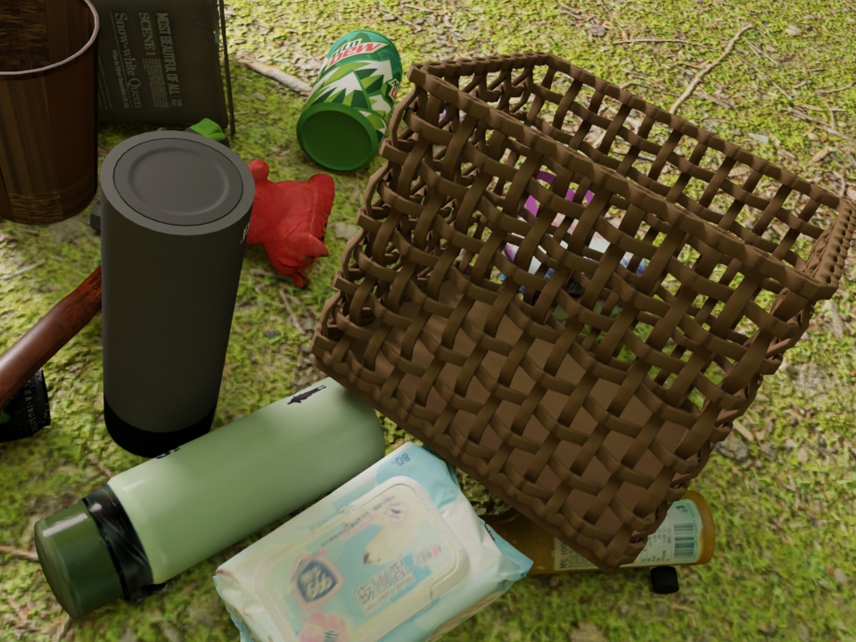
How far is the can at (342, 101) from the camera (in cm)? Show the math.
Edges: (374, 31), (326, 168)
Real span across the line of sight ≈ 14.7 cm
Apparent span = √((374 − 326)² + (168 − 31)²) = 145 px
Focal length ≈ 820 px
Depth = focal length × real span / apparent span = 820 × 14.7 / 145 = 83.1 cm
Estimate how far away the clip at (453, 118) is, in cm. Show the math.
Edges: (438, 118), (466, 119)
Real span across the line of sight ≈ 3.1 cm
Apparent span = √((466 − 438)² + (119 − 118)²) = 28 px
Depth = focal length × real span / apparent span = 820 × 3.1 / 28 = 90.8 cm
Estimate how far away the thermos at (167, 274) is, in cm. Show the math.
Edges: (172, 129), (172, 448)
Real span across the line of sight ≈ 20.9 cm
Apparent span = 448 − 129 = 319 px
Depth = focal length × real span / apparent span = 820 × 20.9 / 319 = 53.7 cm
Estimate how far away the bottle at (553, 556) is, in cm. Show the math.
Edges: (500, 536), (711, 512)
Real span across the line of sight ≈ 15.2 cm
Apparent span = √((711 − 500)² + (536 − 512)²) = 212 px
Depth = focal length × real span / apparent span = 820 × 15.2 / 212 = 58.8 cm
